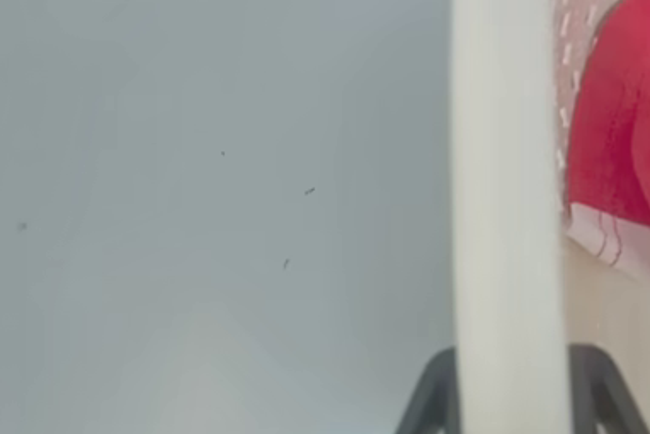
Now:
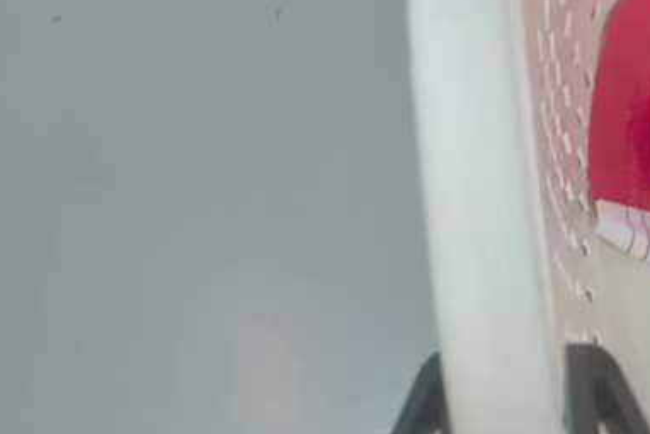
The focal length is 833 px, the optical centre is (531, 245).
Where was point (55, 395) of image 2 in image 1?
out of view
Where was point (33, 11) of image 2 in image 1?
out of view
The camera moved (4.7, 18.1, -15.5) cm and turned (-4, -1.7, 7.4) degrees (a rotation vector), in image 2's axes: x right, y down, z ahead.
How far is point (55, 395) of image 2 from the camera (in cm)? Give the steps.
Same point in image 1: out of view, so can't triangulate
Depth ~ 39.0 cm
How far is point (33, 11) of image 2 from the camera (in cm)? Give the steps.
Same point in image 1: out of view, so can't triangulate
Depth ~ 39.9 cm
